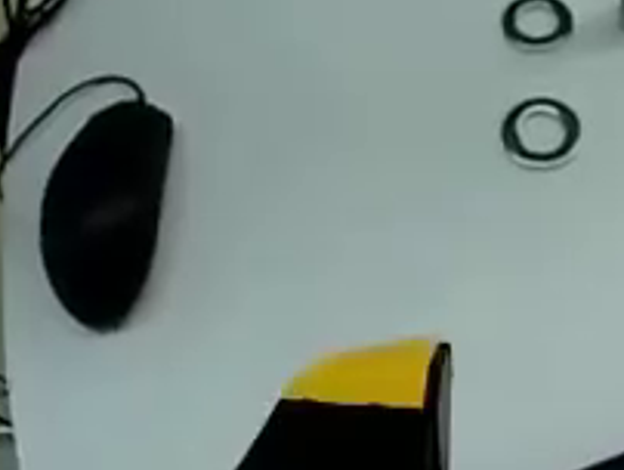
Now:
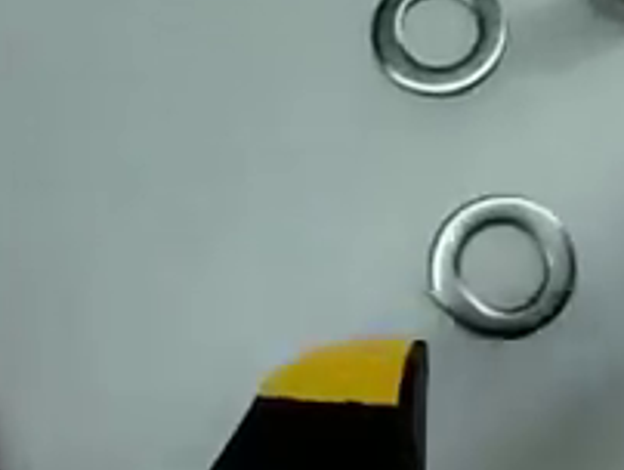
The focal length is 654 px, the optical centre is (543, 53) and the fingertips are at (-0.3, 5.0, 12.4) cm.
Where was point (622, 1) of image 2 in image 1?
out of view
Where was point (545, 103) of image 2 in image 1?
[586, 67]
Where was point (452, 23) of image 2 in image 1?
[545, 21]
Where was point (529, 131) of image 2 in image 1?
[574, 79]
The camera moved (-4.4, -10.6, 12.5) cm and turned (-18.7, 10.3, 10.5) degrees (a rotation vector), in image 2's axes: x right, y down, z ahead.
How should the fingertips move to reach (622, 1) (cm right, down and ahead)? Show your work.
Match in image 1: out of view, so can't triangulate
Depth ≈ 16.9 cm
Right of the camera = (x − centre x) × depth ÷ focal length = (622 − 543) × 16.9 ÷ 654 = 2.0 cm
Down from the camera = (y − centre y) × depth ÷ focal length = (1 − 53) × 16.9 ÷ 654 = -1.3 cm
Offset = (right, down, depth) − fingertips = (2.0, -1.3, 16.9) − (-0.3, 5.0, 12.4) = (2.3, -6.3, 4.5) cm
Would the fingertips close on that exact spot? no
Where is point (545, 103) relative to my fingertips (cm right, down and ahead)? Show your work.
Match in image 1: (586, 67)
Lens distortion: small
Corrected for the turn = (586, 67) rotated by (18.7, -10.3, -10.5) degrees = (448, -150)
Disparity in y = -150 − 103 = -253 px
Pixels from centre = -150 − 53 = -203 px
Depth = (focal length × move down − pixels from centre × move ahead) ÷ disparity = (654 × (-10.6) − (-203) × 12.5) ÷ (-253) = (-6932.4 − (-2537.5)) ÷ (-253) = -4394.9 ÷ (-253) = 17.4 cm
Right of the camera = (x − centre x) × depth ÷ focal length = (545 − 543) × 17.4 ÷ 654 = 0.1 cm
Down from the camera = (y − centre y) × depth ÷ focal length = (103 − 53) × 17.4 ÷ 654 = 1.3 cm
Offset = (right, down, depth) − fingertips = (0.1, 1.3, 17.4) − (-0.3, 5.0, 12.4) = (0.4, -3.7, 5.0) cm
Would the fingertips close on that exact spot? no
